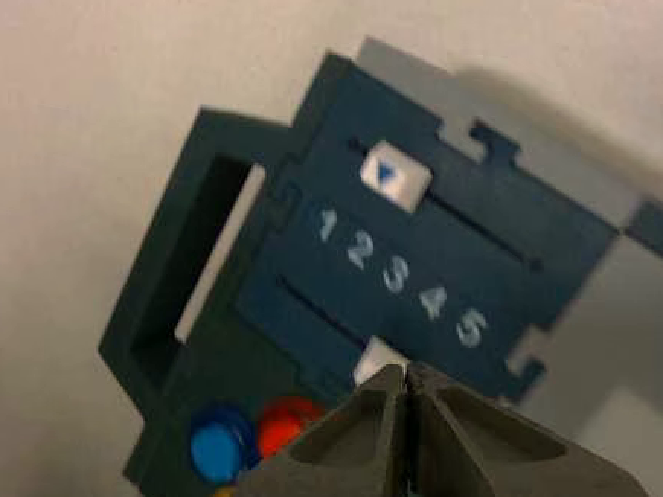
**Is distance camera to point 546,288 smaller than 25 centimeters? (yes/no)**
Yes

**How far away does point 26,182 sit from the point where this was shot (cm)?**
42.1 centimeters or so.

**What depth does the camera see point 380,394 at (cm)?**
11.7 centimeters.

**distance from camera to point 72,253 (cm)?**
Depth: 40.8 centimeters.

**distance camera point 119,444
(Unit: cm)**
Somewhere near 40.5 centimeters.

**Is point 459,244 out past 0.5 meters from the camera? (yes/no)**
No

